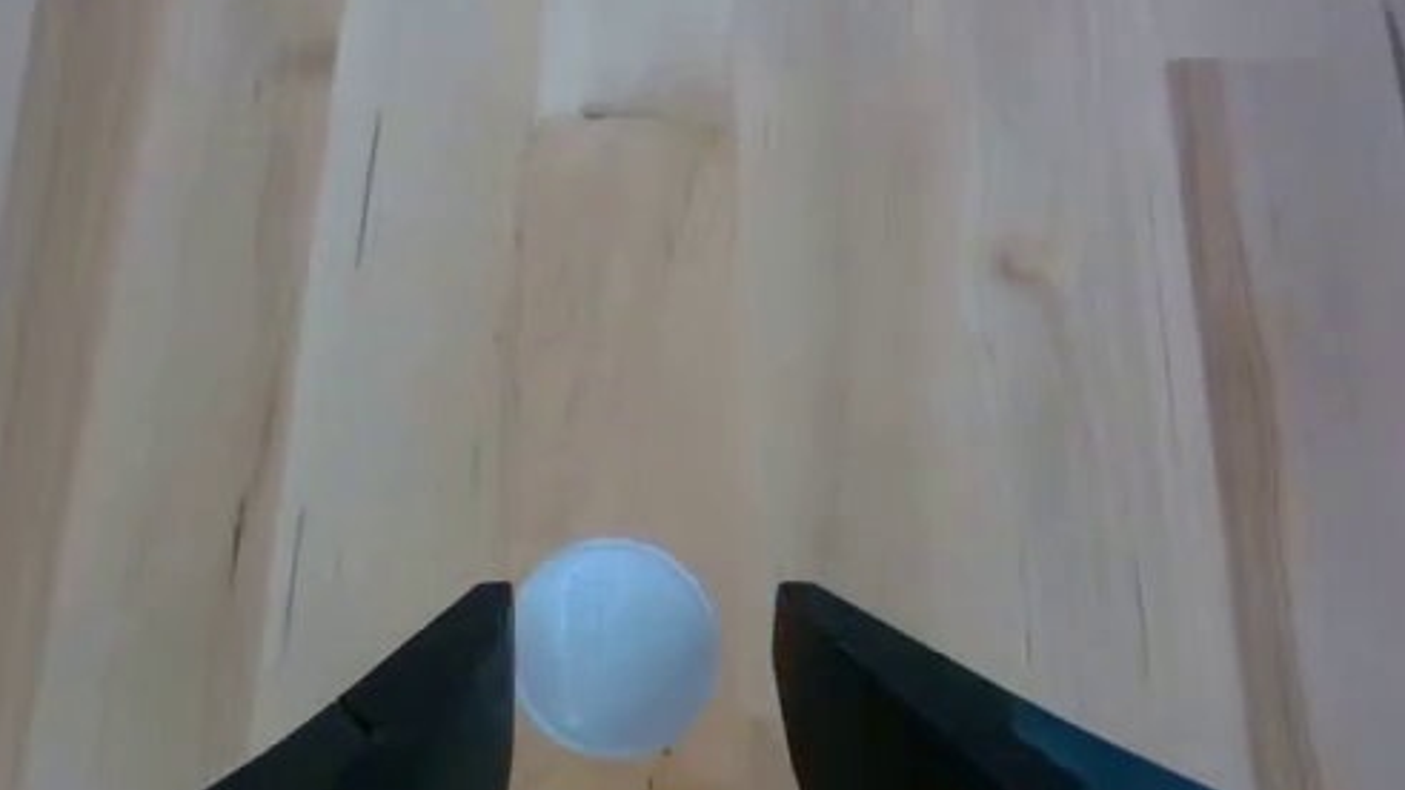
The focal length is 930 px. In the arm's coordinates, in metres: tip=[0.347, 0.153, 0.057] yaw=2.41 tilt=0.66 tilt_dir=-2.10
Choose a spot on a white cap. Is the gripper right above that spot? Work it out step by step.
White cap: pixel (619, 648)
Where the gripper would land: (670, 631)
Gap right in the image ≈ -0.006 m
Gap up in the image ≈ -0.002 m
Image right, in the arm's axes = (cos(yaw), sin(yaw)) = (cos(2.41), sin(2.41)) = (-0.744, 0.668)
Image up, in the arm's axes = (-sin(yaw), cos(yaw)) = (-0.668, -0.744)
Move = gap right × image right + gap up × image up = -0.006 × (-0.744, 0.668) + (-0.002) × (-0.668, -0.744) = (0.006, -0.003) m
New position = tip + move = (0.347, 0.153) + (0.006, -0.003) = (0.353, 0.150) m
Length of the move = √(0.006² + (-0.003)²) = 0.007 m
Lined up (within 0.02 m)? 0.007 < 0.02, so yes
